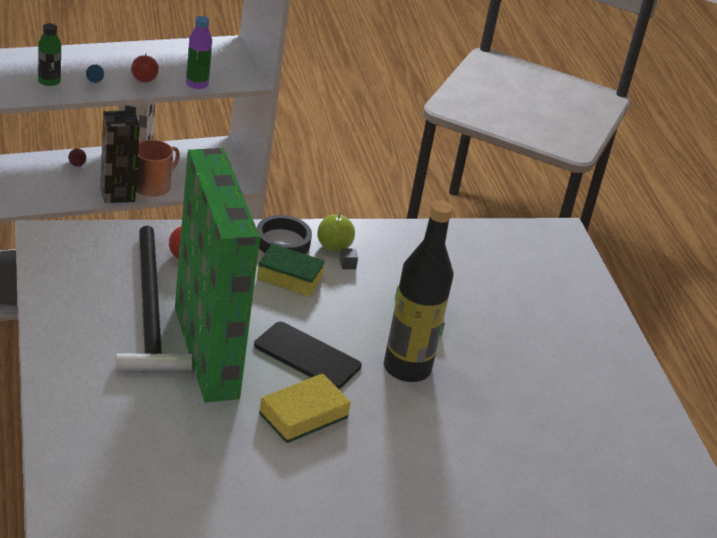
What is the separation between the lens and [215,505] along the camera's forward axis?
192.3cm

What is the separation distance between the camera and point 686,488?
6.826ft

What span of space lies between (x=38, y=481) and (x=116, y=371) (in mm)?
241

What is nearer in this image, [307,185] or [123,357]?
[123,357]

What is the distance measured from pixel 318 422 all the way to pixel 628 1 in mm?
1889

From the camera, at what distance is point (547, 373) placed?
2.244m

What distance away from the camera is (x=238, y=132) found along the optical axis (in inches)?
137.94

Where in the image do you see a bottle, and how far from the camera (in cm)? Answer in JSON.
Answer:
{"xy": [421, 302], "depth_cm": 208.9}

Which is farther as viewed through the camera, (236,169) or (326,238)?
(236,169)

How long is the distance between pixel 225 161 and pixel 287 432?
39.7cm

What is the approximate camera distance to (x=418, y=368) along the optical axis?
2.166 metres

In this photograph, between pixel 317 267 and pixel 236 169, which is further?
pixel 236 169

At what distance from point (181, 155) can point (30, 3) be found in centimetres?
140.8

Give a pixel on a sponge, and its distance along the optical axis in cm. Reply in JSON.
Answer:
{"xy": [304, 408], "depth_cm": 205.3}

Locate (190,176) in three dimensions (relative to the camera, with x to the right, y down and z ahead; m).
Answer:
(-0.242, -0.134, 2.062)

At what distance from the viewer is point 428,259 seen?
2.062 m

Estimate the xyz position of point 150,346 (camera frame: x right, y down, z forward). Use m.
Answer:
(-0.310, 0.115, 2.125)

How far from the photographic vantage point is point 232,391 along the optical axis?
2082mm

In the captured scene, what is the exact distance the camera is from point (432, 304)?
2.092 m
